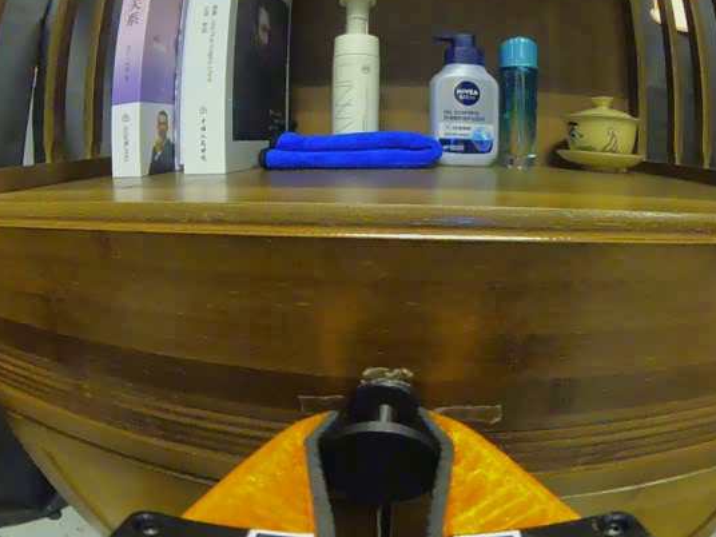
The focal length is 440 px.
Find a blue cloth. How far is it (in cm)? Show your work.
Position in the image: (386, 148)
Edges: (264, 151), (441, 149)
Apparent span = √((441 − 264)² + (151 − 149)²) = 177 px
True span ≈ 13.6 cm
Depth = focal length × true span ÷ apparent span = 440 × 13.6 ÷ 177 = 33.8 cm
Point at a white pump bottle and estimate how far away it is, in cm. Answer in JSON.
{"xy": [357, 44], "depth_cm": 36.0}
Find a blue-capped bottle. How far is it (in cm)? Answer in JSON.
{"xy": [464, 98], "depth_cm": 35.9}
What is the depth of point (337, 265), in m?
0.14
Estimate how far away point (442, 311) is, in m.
0.15
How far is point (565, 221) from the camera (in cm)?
14.3
